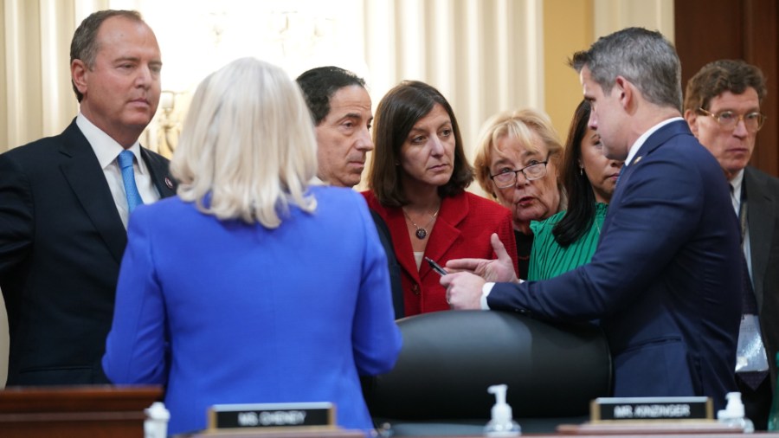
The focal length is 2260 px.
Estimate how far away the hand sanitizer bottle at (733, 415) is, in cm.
369.8
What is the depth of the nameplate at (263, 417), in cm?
338.8
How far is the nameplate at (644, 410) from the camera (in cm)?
356.9
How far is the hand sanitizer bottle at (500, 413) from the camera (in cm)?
370.7
